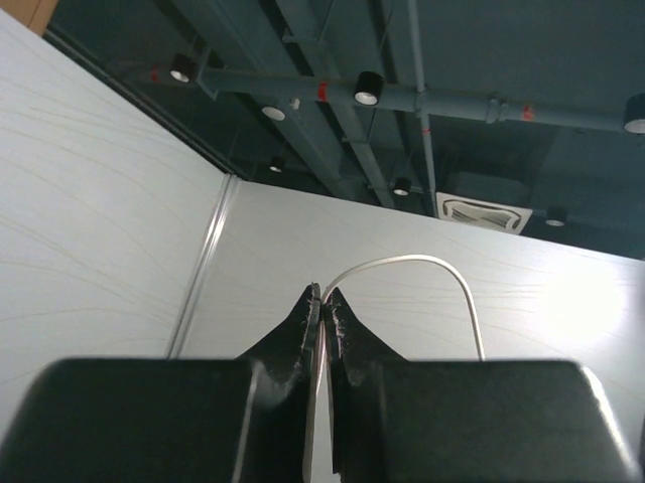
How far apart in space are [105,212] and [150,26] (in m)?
2.820

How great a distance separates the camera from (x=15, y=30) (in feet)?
1.753

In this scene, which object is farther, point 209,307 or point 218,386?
point 209,307

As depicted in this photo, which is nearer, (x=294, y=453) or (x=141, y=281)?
(x=294, y=453)

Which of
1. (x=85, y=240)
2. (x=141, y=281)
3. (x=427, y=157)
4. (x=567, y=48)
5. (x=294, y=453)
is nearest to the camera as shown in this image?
(x=294, y=453)

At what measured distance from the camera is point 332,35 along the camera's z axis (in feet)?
9.323

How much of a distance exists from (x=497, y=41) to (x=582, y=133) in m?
1.046

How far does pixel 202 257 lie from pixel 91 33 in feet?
8.973

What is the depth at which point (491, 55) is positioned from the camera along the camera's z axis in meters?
2.529

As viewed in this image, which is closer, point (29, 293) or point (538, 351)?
point (29, 293)

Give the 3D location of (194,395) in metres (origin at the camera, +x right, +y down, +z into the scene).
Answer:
(-0.011, 0.013, 0.032)

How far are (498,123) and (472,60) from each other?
0.671m

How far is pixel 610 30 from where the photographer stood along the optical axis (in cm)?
211.9

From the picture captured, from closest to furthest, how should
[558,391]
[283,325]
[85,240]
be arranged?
[558,391] < [283,325] < [85,240]

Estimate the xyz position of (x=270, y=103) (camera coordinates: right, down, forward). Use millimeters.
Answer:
(-448, -1181, 3317)

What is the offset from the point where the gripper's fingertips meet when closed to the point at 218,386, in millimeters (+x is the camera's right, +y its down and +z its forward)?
(-3, -6, -117)

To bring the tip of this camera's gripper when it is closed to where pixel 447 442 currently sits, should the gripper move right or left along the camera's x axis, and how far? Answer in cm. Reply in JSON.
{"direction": "right", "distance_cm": 1.6}

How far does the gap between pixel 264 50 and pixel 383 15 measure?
2.797ft

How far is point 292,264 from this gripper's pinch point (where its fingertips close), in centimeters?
80.6

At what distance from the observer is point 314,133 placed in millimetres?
3889

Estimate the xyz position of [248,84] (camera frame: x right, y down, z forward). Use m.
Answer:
(-0.530, -1.122, 2.766)

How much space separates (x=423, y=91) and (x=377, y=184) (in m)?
2.006

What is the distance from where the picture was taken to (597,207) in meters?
3.571

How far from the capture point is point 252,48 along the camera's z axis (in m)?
2.665

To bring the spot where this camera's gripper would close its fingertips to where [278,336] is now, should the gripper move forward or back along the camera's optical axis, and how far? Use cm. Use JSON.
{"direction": "back", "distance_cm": 5.6}

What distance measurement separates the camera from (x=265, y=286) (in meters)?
0.959

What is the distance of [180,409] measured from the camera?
0.032 m
